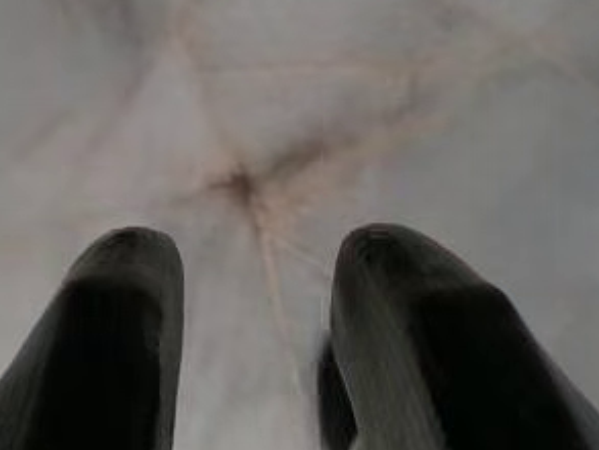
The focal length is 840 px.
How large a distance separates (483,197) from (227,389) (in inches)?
10.30

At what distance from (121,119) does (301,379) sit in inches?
10.64

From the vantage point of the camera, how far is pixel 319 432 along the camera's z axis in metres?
0.693

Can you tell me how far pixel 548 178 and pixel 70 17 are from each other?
43.8cm

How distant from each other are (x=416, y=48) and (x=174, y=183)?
0.232 meters

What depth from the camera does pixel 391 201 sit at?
2.298ft

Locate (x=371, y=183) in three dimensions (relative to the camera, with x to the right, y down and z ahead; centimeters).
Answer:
(5.8, -3.5, 70.2)

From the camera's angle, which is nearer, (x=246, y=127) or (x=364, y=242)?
(x=364, y=242)

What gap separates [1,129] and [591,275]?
1.701 feet

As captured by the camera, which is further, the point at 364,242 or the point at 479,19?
the point at 479,19

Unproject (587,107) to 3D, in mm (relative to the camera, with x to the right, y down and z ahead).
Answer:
(229, -95, 698)

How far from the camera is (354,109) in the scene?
0.706 meters

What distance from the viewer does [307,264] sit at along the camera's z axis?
700mm

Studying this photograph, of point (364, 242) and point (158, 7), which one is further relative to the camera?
point (158, 7)

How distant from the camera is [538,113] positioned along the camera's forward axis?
0.700 meters

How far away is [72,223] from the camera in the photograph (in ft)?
2.351

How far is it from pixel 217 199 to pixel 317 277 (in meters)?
0.106

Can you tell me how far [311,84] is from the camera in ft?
2.327

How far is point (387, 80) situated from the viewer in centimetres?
70.7

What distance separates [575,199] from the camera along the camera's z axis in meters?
0.694

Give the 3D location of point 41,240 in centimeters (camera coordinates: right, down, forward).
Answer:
(-22.7, 1.4, 71.8)
